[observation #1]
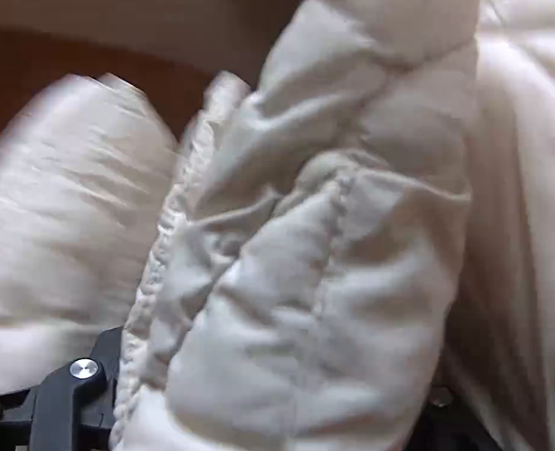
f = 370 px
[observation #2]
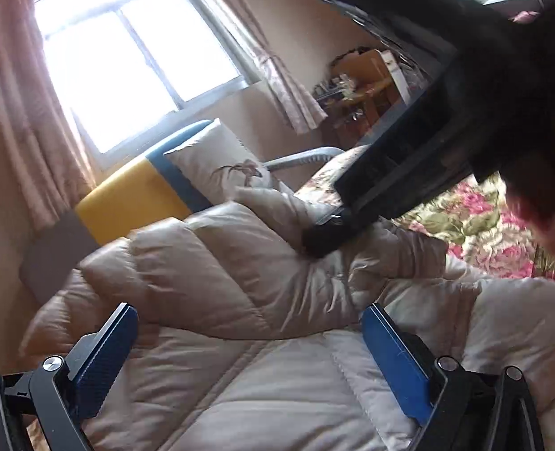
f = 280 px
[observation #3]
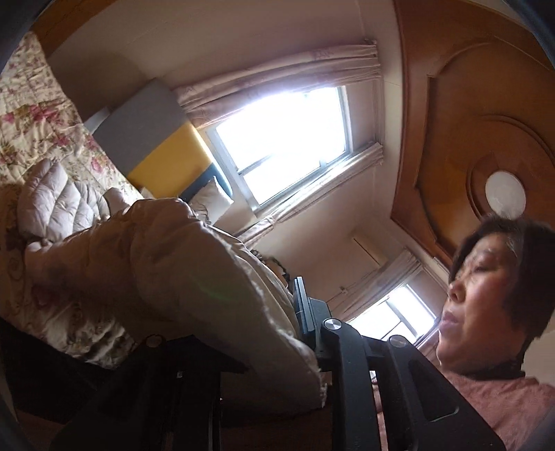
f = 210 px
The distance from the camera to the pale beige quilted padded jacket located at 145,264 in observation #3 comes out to 0.08 meters.
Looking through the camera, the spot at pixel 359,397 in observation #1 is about 0.05 meters away.
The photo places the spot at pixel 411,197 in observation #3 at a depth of 2.52 meters.
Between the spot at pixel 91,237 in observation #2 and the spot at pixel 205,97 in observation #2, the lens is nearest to the spot at pixel 91,237 in observation #2.
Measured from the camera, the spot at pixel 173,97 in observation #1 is 1.55 meters away.
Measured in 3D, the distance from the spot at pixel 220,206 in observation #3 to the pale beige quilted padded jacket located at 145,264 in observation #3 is 1.55 meters.
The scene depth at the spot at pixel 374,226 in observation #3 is 3.56 meters.
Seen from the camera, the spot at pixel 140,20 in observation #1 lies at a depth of 1.41 meters.
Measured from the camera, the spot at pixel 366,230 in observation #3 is 3.59 meters away.
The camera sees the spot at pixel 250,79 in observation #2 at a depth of 1.64 meters.
